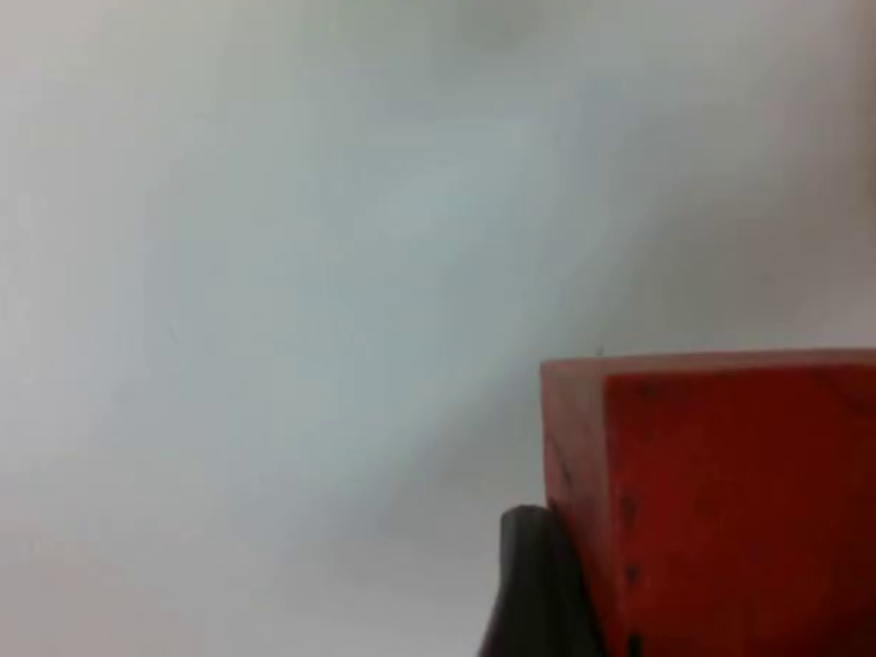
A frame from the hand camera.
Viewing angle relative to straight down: 14 degrees
